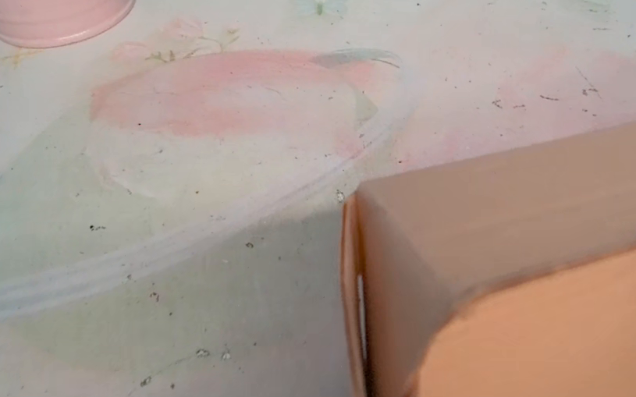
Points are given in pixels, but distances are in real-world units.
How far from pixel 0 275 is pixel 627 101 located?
1.084 ft

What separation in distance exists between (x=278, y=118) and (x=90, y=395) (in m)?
0.154

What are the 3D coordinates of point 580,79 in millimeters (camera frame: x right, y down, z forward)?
(162, -67, 301)

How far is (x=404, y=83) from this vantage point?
311 millimetres

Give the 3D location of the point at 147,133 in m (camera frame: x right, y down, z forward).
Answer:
(-0.092, -0.034, 0.302)

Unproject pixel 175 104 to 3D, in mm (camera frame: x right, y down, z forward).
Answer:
(-81, -52, 316)

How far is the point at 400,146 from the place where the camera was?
278 mm

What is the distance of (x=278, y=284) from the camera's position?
23.1 centimetres

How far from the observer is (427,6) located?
0.365m

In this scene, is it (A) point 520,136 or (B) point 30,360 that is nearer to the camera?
(B) point 30,360

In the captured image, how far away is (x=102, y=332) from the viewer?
0.743 ft

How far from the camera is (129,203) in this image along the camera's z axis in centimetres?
27.0

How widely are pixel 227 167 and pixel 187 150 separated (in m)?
0.027

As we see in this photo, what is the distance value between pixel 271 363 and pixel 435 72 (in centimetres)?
19.1

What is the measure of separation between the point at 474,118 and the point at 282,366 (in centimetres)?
16.2

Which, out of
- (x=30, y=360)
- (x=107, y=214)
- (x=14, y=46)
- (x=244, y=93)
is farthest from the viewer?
(x=14, y=46)

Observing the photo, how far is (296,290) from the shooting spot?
228mm

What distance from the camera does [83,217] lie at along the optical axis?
0.874ft

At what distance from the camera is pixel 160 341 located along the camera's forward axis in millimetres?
221

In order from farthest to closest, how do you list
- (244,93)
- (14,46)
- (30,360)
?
(14,46), (244,93), (30,360)

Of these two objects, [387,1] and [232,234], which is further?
[387,1]

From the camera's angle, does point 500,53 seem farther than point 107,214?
Yes

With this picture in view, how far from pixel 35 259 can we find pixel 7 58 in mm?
168
